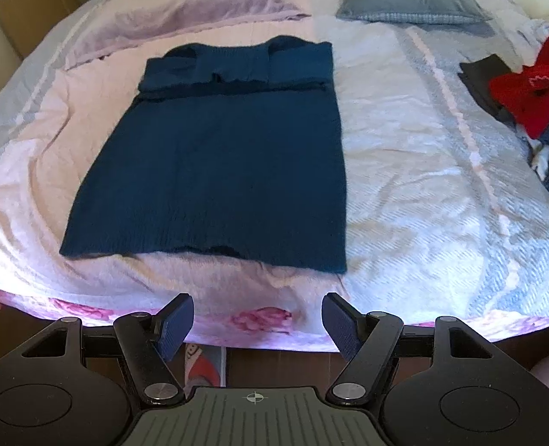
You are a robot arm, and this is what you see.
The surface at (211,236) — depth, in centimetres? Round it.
40 centimetres.
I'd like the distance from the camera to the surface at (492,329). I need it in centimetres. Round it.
49 centimetres.
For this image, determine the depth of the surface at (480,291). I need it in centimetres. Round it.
36 centimetres.
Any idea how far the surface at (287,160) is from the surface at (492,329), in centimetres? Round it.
51 centimetres.
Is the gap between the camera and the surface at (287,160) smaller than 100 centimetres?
Yes.
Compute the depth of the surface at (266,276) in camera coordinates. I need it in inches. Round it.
16 inches.
